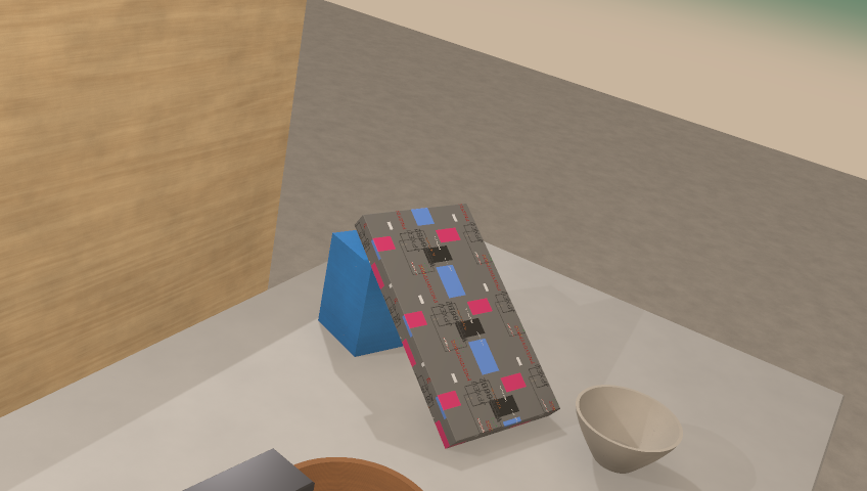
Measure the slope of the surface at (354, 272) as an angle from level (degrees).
90
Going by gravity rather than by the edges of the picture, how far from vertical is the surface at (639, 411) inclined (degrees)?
29
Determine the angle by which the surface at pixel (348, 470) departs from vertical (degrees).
16
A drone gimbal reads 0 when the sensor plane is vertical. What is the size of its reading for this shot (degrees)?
25
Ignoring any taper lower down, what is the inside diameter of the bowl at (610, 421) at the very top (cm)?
8.4
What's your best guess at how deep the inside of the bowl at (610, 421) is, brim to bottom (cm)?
3.8
